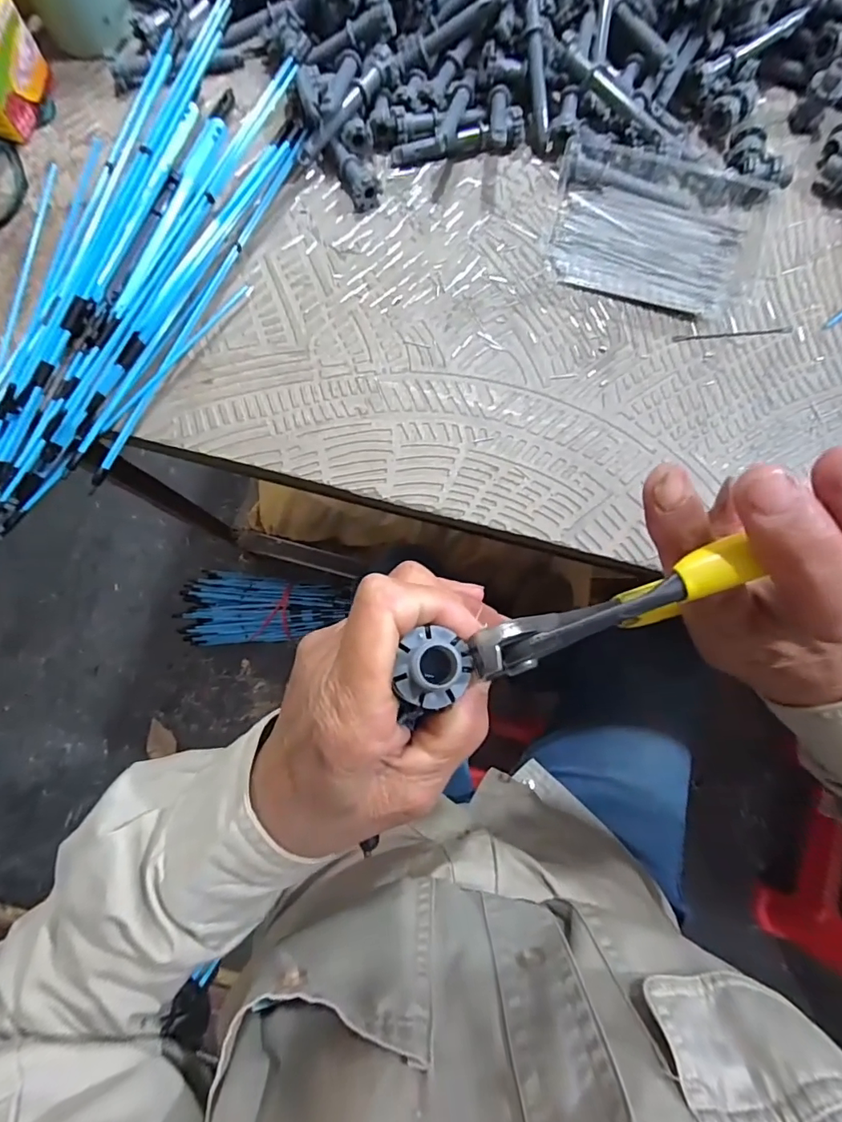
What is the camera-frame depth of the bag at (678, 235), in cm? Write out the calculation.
Opposite edges: (558, 206), (755, 259)
Real size across the view ≈ 14.4 cm
Apparent size = √((755 − 558)² + (259 − 206)²) = 204 px
Focal length ≈ 500 px
Depth = focal length × real size / apparent size = 500 × 14.4 / 204 = 35.3 cm
